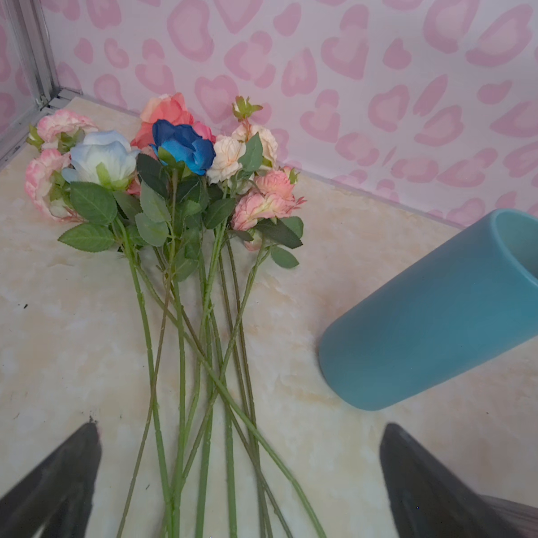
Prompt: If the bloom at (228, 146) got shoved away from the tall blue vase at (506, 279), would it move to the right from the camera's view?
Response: No.

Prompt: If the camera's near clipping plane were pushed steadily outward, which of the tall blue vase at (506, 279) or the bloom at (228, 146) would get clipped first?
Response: The tall blue vase.

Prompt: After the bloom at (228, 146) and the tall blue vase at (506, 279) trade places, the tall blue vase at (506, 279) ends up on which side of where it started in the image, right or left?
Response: Left.

